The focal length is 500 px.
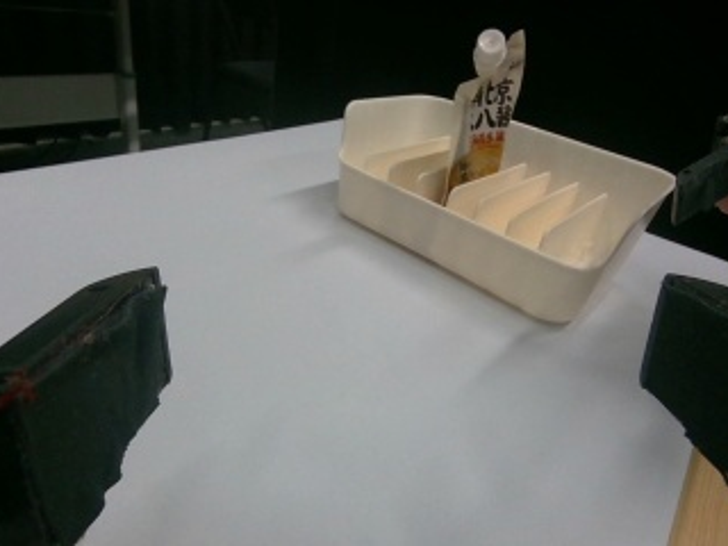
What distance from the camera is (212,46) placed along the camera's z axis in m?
2.32

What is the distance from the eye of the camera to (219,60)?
2.37m

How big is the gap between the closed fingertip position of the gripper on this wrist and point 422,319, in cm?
20.9

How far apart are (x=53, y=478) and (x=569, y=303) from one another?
31.1 centimetres

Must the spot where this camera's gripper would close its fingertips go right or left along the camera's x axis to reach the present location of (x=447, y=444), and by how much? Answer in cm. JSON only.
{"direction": "right", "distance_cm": 3.1}

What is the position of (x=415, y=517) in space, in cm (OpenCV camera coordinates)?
(2.1, 10.0, 20.1)

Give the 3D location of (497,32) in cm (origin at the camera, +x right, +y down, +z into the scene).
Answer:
(9.1, -16.3, 33.5)

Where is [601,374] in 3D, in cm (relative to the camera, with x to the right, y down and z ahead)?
(14.5, 6.2, 30.0)

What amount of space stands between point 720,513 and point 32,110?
6.206ft

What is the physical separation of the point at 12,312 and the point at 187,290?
0.09 m

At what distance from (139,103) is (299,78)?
1167mm

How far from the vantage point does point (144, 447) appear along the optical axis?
0.21 metres

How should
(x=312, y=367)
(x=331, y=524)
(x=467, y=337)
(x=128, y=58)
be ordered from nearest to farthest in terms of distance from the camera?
(x=331, y=524) < (x=312, y=367) < (x=467, y=337) < (x=128, y=58)

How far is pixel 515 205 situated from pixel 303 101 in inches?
46.90

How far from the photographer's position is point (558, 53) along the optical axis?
816 mm

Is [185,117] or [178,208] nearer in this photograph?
[178,208]

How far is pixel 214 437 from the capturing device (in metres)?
0.22

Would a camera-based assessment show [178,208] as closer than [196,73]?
Yes

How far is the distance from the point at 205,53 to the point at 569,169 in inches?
91.25

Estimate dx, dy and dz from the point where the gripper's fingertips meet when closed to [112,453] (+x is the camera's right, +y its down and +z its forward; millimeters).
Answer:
(-47, 20, -39)

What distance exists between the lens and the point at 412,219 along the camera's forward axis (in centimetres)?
36.9

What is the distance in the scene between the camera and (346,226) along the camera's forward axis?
41.8 cm

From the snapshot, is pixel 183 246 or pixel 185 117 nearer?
pixel 183 246

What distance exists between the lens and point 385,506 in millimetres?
204

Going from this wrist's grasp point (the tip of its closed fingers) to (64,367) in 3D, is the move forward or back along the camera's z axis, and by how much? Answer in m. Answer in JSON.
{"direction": "back", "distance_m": 0.052}

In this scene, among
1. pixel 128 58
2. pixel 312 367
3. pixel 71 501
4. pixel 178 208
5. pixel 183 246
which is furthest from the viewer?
pixel 128 58

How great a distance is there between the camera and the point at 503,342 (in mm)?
313
